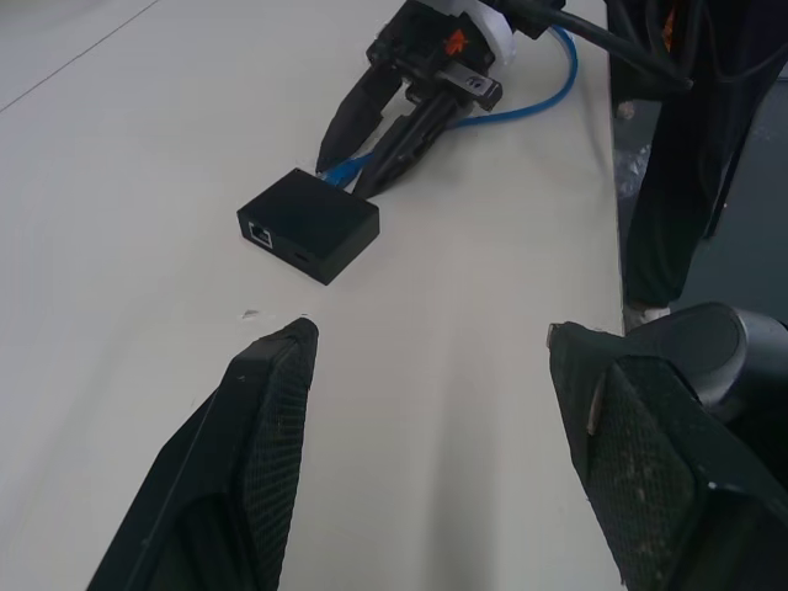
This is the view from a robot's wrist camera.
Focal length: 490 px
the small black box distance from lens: 9.0 inches
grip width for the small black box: 2.3 inches
